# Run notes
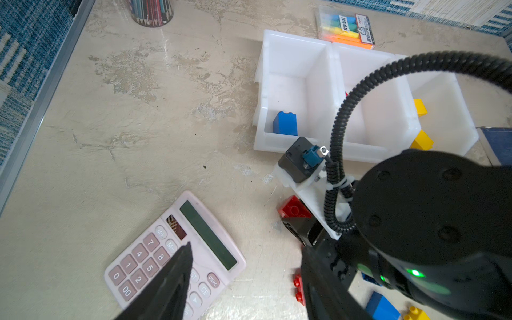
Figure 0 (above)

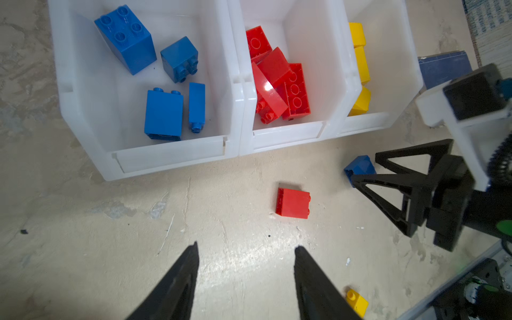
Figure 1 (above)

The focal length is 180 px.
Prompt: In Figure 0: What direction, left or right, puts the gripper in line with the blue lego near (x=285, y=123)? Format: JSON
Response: {"estimate": "right"}

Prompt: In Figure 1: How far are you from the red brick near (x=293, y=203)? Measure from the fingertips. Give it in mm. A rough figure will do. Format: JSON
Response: {"estimate_mm": 143}

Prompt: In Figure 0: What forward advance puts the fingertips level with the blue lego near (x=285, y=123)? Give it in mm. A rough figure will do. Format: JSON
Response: {"estimate_mm": 226}

